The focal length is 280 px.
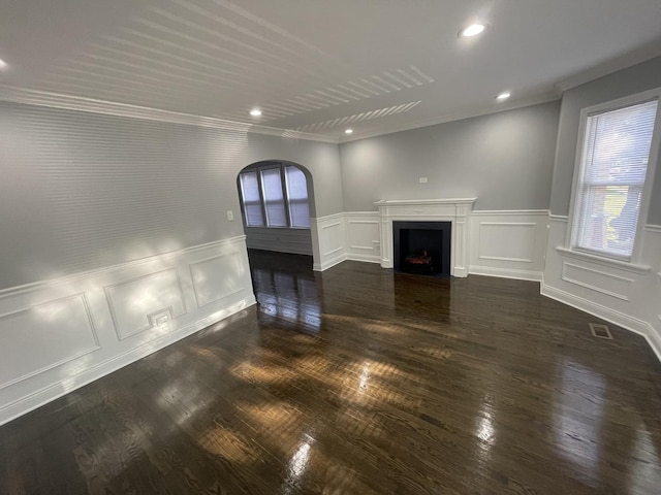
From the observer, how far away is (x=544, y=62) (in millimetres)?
2438

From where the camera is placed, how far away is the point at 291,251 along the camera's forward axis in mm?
6754

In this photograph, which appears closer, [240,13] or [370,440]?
[240,13]

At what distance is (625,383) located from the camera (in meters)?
2.08

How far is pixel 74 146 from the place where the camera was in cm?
240

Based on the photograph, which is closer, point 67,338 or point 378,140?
point 67,338

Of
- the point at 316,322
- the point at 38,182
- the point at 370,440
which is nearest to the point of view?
the point at 370,440

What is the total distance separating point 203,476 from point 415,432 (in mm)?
1310

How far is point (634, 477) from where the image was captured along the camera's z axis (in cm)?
145

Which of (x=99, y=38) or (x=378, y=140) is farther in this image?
(x=378, y=140)

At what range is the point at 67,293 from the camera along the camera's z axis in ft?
7.97

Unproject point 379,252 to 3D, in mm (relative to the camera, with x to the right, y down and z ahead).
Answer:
(971, 92, 5465)

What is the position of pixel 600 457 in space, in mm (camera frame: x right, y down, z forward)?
(1522, 1184, 1556)

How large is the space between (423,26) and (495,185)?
3.08 m

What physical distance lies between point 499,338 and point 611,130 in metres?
2.38

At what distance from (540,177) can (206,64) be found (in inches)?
165

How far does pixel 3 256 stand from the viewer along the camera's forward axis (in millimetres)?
2113

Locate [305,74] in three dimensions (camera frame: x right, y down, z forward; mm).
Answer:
(-211, -1440, 2299)

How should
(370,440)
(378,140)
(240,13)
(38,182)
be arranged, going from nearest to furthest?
(240,13) < (370,440) < (38,182) < (378,140)

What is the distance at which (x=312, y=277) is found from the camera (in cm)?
498

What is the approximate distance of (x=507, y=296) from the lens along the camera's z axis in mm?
3662

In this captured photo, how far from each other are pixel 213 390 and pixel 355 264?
12.0ft

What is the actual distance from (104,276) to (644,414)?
14.4ft
